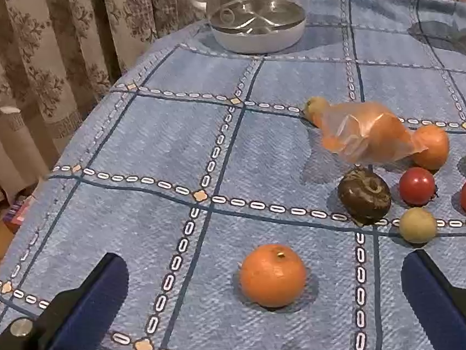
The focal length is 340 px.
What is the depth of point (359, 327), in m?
0.181
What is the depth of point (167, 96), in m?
0.369
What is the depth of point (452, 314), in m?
0.072
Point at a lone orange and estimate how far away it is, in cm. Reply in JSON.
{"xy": [273, 274], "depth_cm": 18.6}
